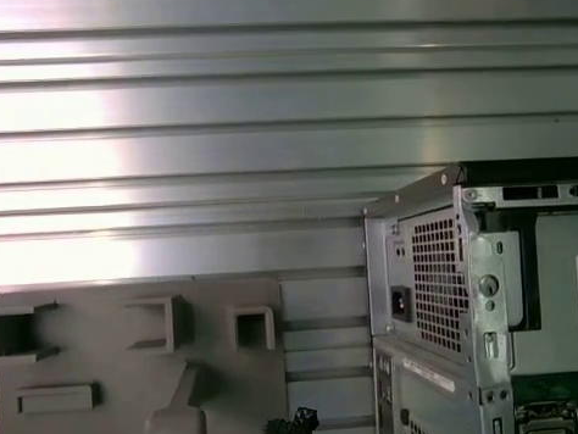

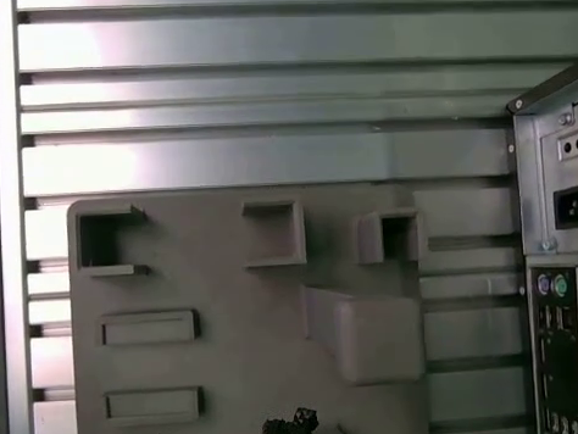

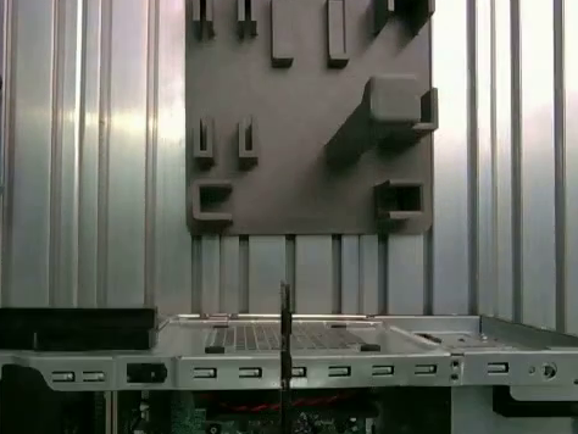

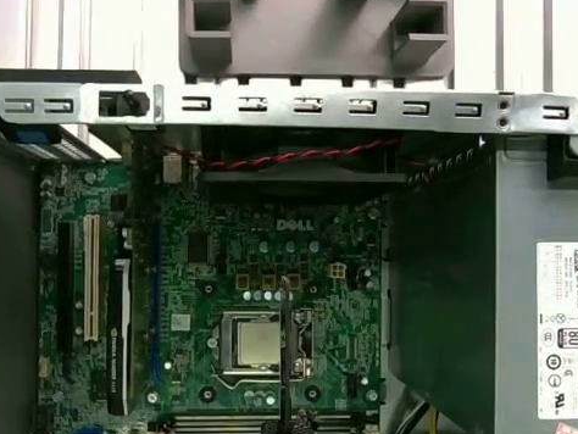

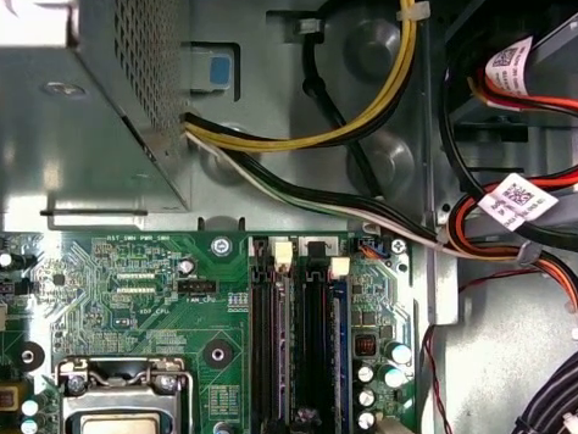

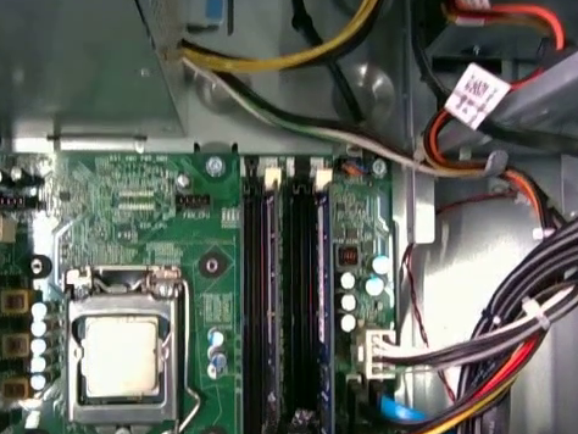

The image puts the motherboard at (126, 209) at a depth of 21 centimetres.
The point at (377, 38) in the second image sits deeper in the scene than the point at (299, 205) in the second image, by 6 centimetres.
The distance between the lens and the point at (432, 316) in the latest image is 23 centimetres.
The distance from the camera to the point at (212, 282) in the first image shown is 37 centimetres.
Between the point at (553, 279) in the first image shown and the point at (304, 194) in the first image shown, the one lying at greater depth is the point at (304, 194) in the first image shown.
